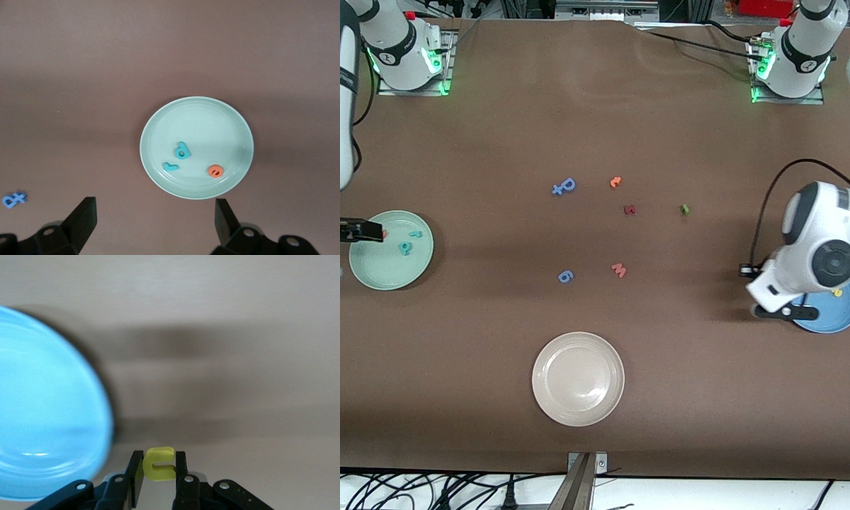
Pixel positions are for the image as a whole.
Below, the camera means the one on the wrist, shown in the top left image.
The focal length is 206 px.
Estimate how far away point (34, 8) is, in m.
0.34
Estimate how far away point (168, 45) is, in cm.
33.4
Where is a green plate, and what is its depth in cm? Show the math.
Location: (197, 147)
Edges: (140, 147), (253, 147)
Apparent size = 253 - 140 = 113 px
Actual size ≈ 19.8 cm
Depth = focal length · actual size / apparent size = 206 · 19.8 / 113 = 36.1 cm
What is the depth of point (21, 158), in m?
0.43
